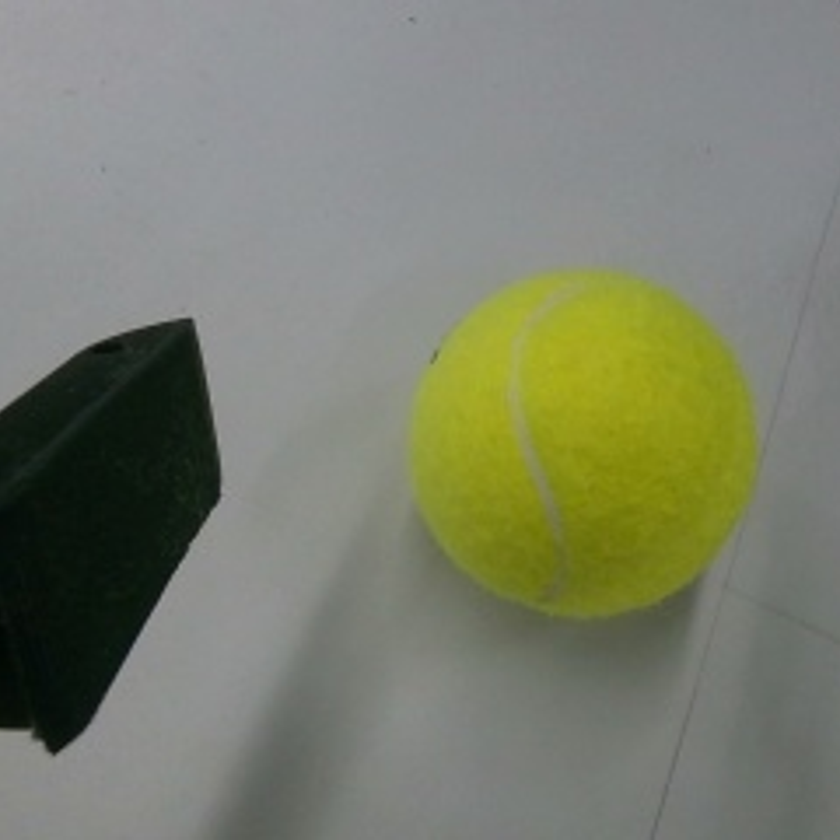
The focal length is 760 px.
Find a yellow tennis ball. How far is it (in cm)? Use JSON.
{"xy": [582, 439], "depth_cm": 11.9}
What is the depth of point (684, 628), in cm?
17.3
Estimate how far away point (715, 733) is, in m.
0.163
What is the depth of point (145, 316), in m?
0.183
